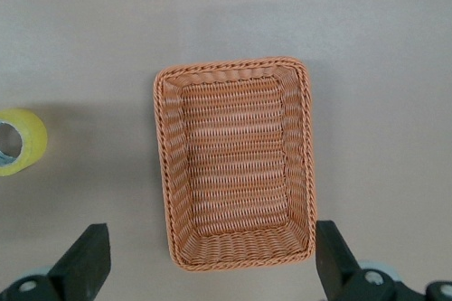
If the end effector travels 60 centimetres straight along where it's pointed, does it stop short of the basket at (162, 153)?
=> no
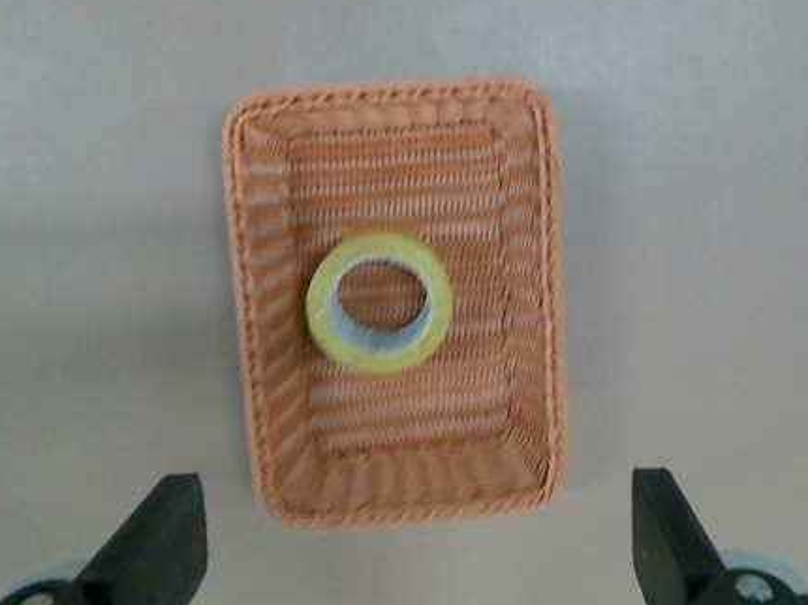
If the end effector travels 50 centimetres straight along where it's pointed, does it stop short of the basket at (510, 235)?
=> no
